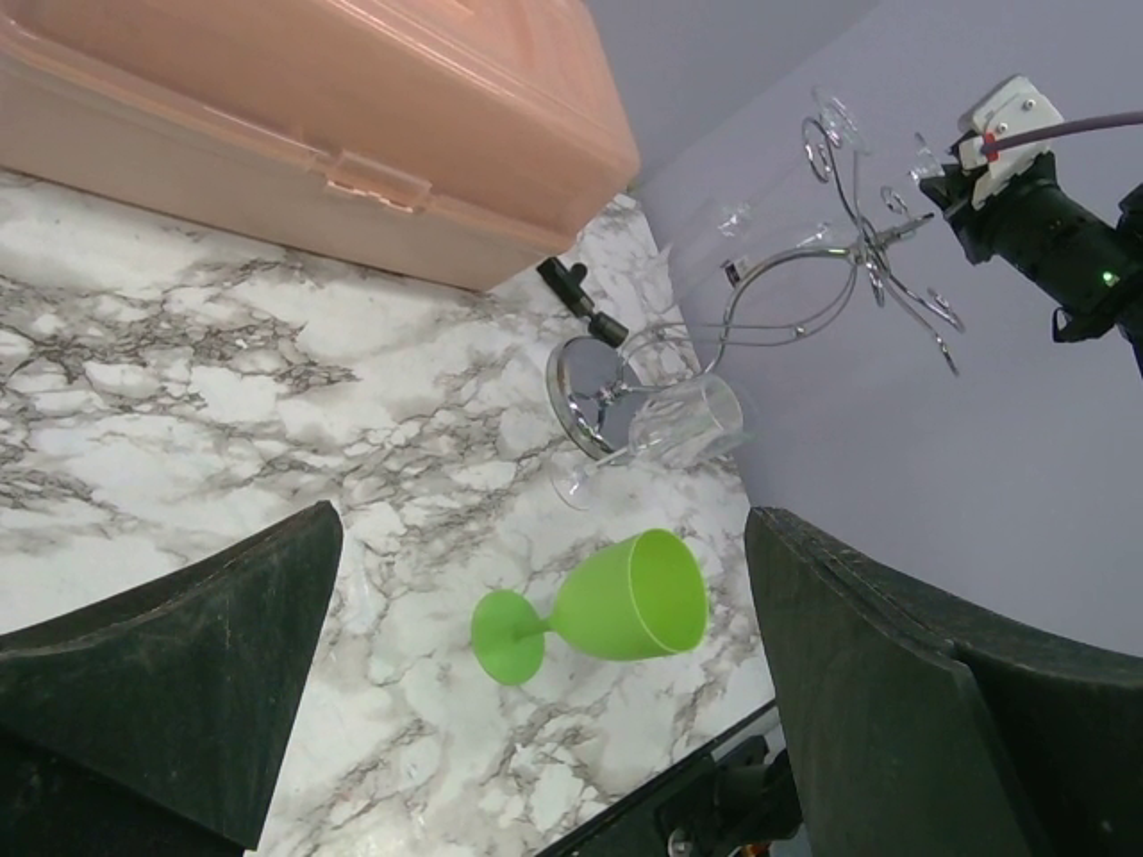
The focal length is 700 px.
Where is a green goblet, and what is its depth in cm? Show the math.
Position in the image: (652, 572)
Endpoints: (471, 629), (705, 584)
Apparent span = sqrt((705 - 471)^2 + (629 - 584)^2) = 238 px
Actual span ≈ 18.5 cm
Depth = focal length * actual span / apparent span = 700 * 18.5 / 238 = 54.4 cm
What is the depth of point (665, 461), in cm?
61.7
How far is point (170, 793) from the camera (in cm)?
8.5
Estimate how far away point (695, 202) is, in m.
1.02
